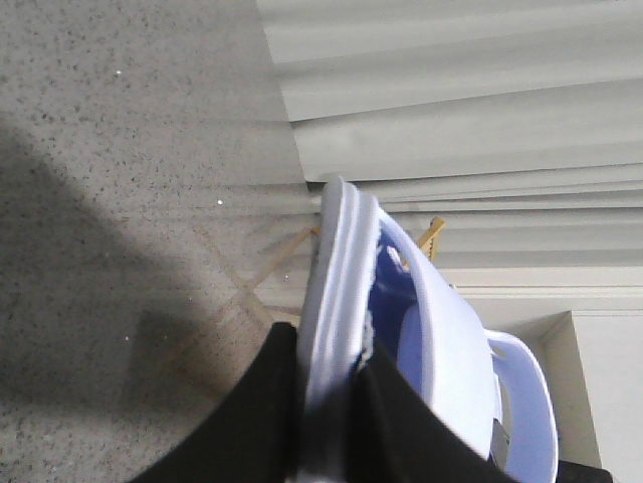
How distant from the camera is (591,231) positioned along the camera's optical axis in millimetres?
1137

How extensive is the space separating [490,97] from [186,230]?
0.569 m

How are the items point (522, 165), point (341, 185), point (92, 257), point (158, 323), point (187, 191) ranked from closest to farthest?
point (341, 185) → point (92, 257) → point (158, 323) → point (187, 191) → point (522, 165)

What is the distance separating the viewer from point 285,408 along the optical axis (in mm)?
84

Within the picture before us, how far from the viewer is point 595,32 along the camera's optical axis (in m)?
0.659

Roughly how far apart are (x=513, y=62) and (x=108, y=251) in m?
0.625

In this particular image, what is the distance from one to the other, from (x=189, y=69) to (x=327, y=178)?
22.17 inches

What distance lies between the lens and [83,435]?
26.3 cm

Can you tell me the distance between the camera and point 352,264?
100 millimetres

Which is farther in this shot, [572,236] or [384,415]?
[572,236]

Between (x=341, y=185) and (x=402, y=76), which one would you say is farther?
(x=402, y=76)

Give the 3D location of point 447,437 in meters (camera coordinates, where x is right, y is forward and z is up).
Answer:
(0.018, 0.073, -0.031)

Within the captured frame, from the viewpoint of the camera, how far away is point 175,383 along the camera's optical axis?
14.78 inches

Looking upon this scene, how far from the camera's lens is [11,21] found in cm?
21.5

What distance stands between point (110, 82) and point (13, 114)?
0.083 meters

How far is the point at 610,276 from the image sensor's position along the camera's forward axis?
1281mm

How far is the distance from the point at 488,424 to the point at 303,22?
1.991ft

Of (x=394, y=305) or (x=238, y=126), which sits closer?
(x=394, y=305)

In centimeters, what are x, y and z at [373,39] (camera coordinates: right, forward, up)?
(6.9, 66.7, 24.3)

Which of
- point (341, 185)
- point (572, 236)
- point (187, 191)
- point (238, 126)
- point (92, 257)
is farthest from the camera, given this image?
point (572, 236)

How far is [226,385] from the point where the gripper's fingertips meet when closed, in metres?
0.407

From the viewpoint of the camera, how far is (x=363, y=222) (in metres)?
0.106

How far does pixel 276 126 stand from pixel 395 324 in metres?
0.593

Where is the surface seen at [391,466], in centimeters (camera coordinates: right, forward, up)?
(0.9, 6.5, -3.2)

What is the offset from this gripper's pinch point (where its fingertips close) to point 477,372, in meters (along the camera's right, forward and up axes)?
(0.047, 0.033, -0.012)

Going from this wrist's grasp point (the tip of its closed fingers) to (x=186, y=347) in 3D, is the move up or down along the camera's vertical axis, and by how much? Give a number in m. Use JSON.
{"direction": "down", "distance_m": 0.068}

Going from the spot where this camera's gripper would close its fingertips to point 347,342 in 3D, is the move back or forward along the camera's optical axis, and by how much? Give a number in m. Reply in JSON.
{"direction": "back", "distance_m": 0.023}
